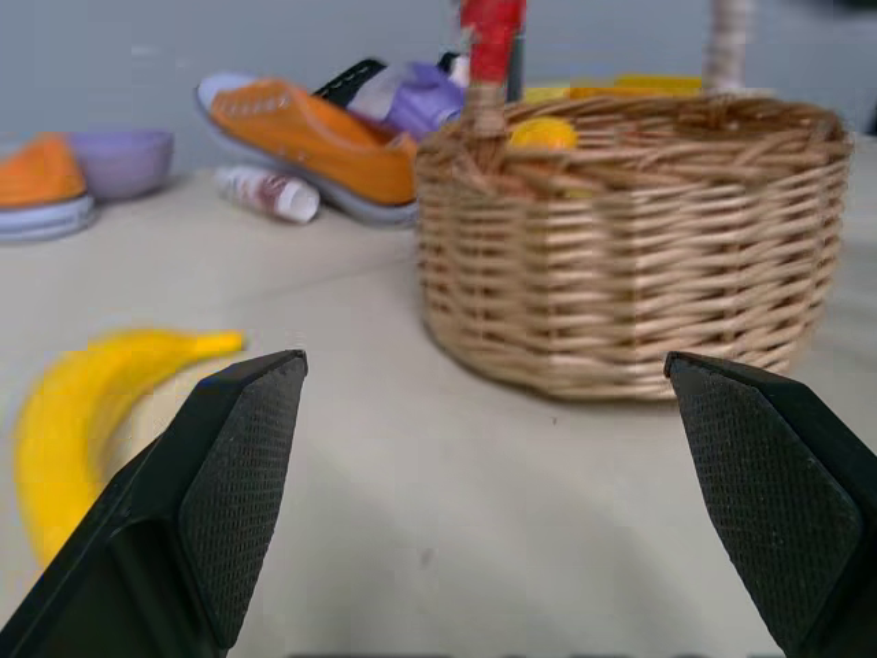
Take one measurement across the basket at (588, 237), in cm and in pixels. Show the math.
Actual span ~ 17.9 cm
Endpoints: (421, 271), (844, 186)
Apparent span = sqrt((844 - 421)**2 + (271 - 186)**2) = 431 px
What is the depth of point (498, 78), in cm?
19.7
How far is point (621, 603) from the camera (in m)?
0.15
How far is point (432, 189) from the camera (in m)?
0.23
